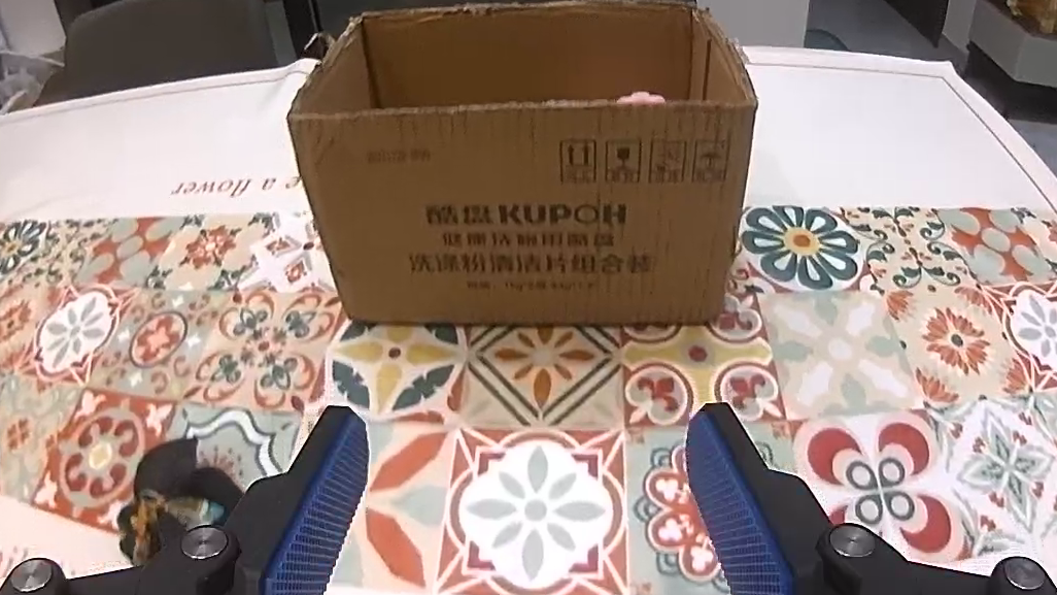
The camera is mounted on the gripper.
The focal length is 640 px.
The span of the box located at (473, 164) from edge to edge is 22 centimeters.
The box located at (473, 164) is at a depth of 30 centimeters.
